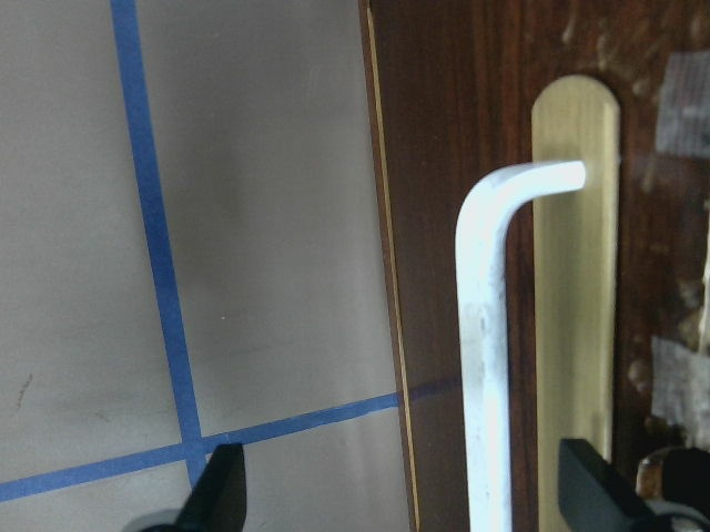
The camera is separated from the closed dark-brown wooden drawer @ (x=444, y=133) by 20.3 cm.
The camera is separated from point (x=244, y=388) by 28.1 cm.
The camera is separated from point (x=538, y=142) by 14.4 cm.
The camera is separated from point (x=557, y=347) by 15.1 cm.
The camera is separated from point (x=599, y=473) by 12.3 cm.
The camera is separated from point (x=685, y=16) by 10.1 cm.
